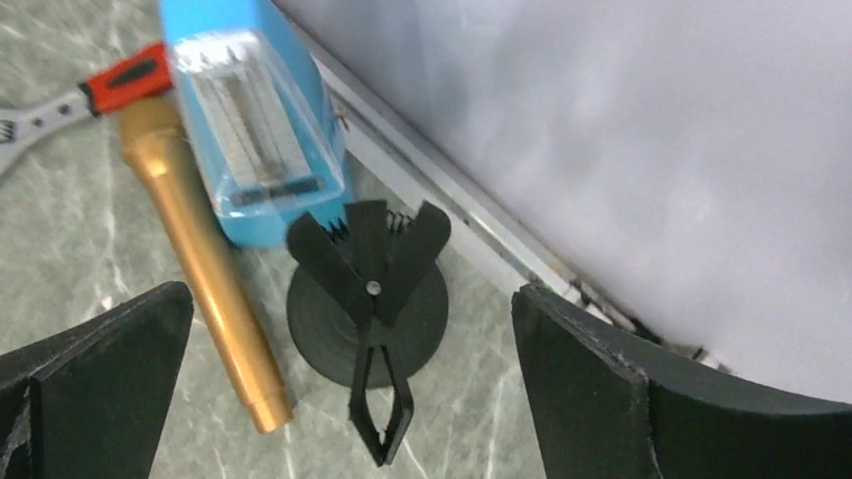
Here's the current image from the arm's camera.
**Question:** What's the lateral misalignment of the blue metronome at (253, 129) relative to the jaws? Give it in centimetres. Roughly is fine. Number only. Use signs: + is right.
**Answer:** -5

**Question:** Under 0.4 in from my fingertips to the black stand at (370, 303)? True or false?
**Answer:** false

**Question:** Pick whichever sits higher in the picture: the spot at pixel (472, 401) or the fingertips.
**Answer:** the fingertips

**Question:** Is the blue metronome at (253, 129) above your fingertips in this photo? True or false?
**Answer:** true

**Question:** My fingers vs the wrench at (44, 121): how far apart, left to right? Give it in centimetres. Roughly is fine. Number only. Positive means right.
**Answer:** -23

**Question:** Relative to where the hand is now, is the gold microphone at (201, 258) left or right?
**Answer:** left

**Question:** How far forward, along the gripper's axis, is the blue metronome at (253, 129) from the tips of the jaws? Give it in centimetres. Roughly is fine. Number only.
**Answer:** 13

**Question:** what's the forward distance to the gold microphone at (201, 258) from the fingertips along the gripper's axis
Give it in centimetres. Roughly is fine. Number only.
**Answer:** 14

